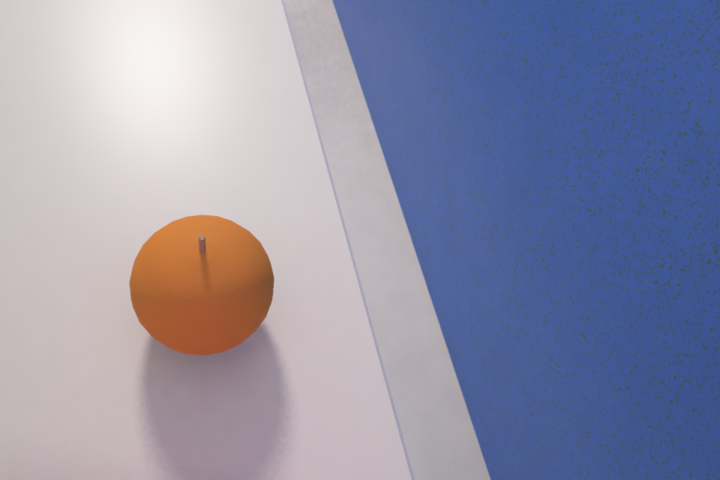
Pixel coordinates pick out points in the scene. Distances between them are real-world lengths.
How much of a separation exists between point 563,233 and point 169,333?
51.2 centimetres

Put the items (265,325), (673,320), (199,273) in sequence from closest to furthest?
(199,273) → (265,325) → (673,320)

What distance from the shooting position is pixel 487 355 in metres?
0.877

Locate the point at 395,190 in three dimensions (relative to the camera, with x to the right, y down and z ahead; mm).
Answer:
(63, -89, 1155)

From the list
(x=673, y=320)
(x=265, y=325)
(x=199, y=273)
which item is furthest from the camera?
(x=673, y=320)

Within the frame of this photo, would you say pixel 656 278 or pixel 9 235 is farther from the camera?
pixel 656 278

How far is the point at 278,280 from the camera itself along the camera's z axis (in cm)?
31.8

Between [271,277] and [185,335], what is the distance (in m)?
0.044

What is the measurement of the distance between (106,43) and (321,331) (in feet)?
0.716

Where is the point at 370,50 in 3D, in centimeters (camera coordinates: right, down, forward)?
(2.0, -35.0, 120.2)

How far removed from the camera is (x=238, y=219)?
33.3 centimetres

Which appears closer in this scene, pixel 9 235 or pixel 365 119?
pixel 9 235

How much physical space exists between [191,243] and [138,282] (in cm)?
2.6

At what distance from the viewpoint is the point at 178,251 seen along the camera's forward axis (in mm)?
255

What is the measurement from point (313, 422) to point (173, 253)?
9.6 cm

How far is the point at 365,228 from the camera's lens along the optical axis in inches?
43.36

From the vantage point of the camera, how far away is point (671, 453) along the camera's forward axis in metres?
0.560

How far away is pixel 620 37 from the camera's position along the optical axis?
56.5cm

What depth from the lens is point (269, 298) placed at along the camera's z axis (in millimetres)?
275

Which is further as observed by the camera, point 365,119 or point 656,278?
point 365,119

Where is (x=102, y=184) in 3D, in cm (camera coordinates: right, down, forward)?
(-13.0, -2.8, 32.9)

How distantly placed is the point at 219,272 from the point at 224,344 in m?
0.032

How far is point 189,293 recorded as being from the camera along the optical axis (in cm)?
25.0
